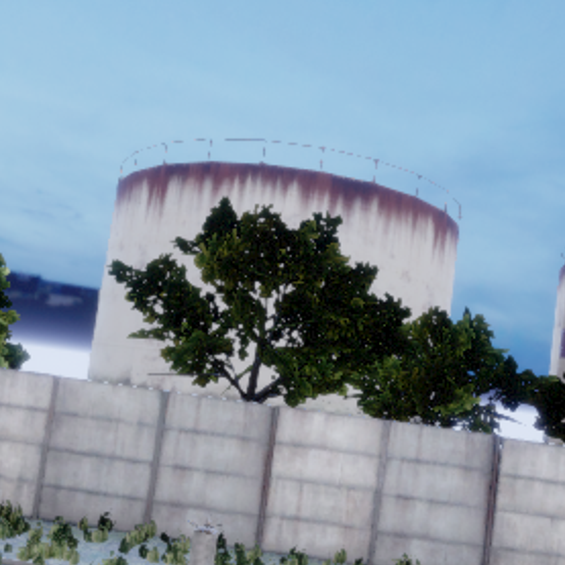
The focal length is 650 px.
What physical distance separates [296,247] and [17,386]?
8.32m

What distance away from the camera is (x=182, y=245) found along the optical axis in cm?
1996

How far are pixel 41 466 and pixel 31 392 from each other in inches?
75.7

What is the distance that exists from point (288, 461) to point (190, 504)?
275cm

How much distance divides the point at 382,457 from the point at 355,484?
0.97 metres

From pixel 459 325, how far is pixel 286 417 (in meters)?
9.32

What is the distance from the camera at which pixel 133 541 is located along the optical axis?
15018mm

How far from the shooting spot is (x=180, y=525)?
16372mm

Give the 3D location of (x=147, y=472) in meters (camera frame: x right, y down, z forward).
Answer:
(-3.50, 4.98, 16.51)

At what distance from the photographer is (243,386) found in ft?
257

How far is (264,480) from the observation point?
54.2 ft

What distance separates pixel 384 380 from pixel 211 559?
1411cm

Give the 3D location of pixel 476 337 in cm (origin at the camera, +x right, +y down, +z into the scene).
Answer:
(671, 203, 2278)

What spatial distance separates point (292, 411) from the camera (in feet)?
55.4

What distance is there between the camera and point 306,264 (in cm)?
1819

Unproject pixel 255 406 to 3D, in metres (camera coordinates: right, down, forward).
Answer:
(-0.71, 3.31, 16.73)

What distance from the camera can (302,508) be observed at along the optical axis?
16.5m

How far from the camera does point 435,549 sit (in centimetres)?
1643
